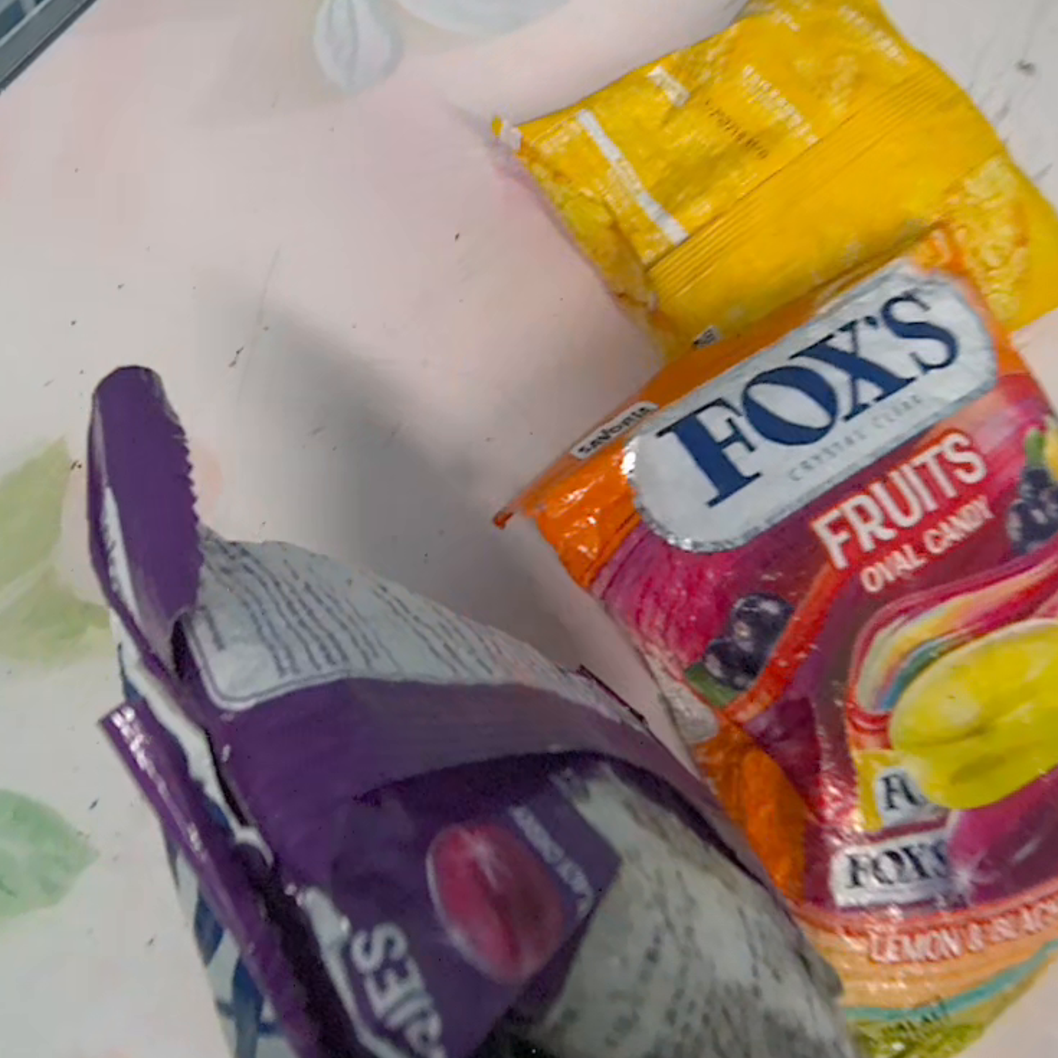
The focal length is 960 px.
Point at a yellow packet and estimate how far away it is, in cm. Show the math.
Pixel: (788, 148)
Edges: (642, 316), (958, 87)
Size in the image = √((958 − 642)² + (316 − 87)²) = 390 px
Actual size ≈ 10.5 cm
Depth = focal length × actual size / size in the image = 960 × 10.5 / 390 = 25.8 cm
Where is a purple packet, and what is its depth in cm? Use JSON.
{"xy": [452, 855], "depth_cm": 8.0}
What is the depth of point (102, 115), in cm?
29.0
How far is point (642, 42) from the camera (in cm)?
32.1
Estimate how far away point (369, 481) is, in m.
0.25
